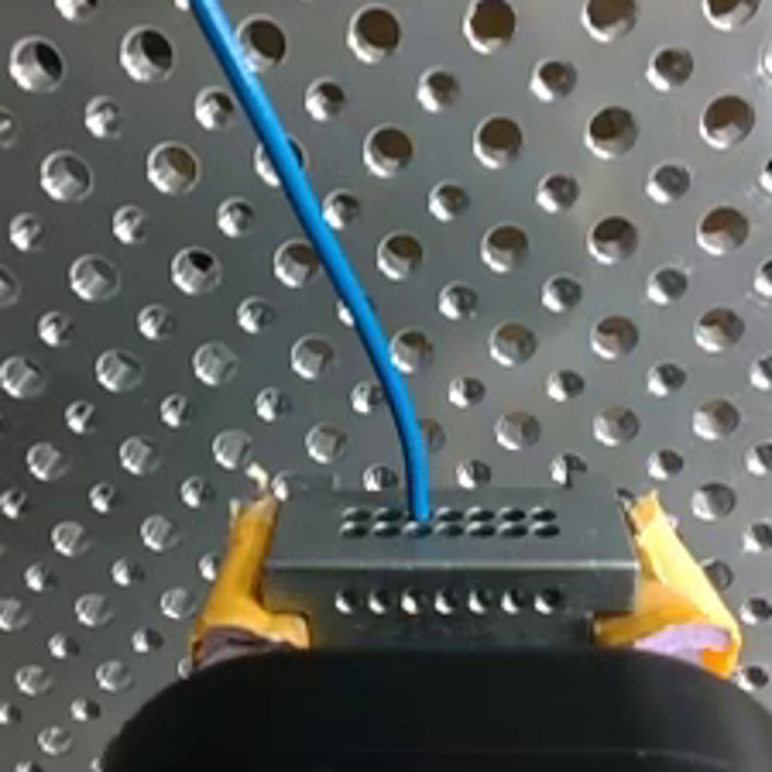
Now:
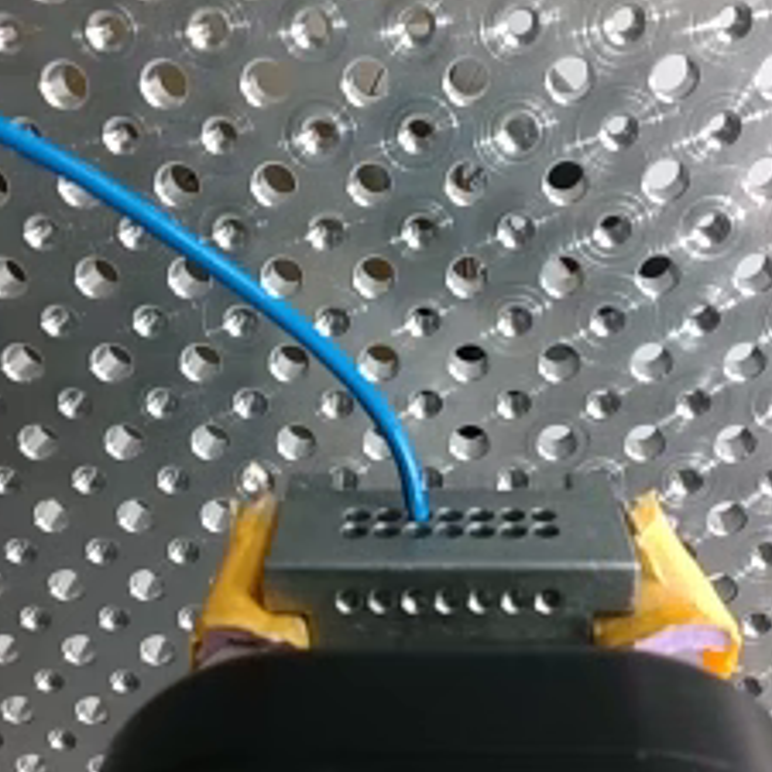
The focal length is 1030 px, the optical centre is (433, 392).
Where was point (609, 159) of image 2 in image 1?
out of view
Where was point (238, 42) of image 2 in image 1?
out of view
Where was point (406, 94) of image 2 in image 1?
out of view
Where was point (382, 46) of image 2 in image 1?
out of view
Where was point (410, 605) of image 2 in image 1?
moved
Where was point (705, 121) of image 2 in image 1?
out of view
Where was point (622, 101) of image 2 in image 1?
out of view
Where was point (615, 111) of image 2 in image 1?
out of view
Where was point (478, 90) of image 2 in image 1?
out of view
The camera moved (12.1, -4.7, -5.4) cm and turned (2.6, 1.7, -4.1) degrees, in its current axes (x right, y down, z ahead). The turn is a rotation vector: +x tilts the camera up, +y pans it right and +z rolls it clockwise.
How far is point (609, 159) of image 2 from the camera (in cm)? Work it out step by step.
In image 1: out of view, so can't triangulate
Estimated depth ≈ 20.8 cm
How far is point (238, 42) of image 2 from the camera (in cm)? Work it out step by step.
In image 1: out of view, so can't triangulate
Estimated depth ≈ 20.2 cm
